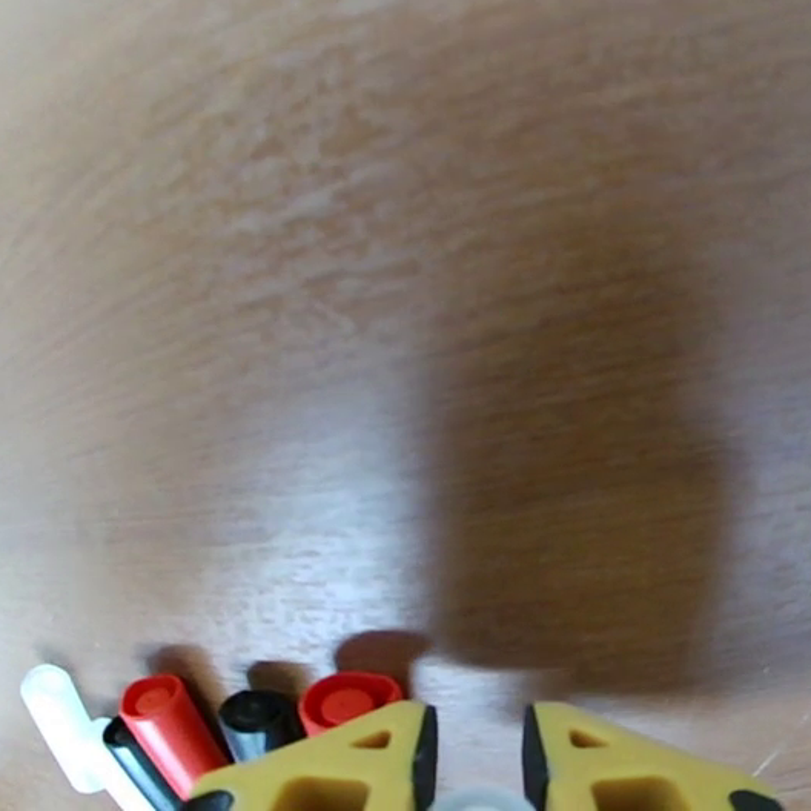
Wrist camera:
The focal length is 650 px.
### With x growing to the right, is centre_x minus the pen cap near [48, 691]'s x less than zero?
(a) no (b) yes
a

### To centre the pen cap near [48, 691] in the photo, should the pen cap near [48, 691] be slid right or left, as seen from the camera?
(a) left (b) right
b

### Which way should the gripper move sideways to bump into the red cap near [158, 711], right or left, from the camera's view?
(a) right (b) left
b

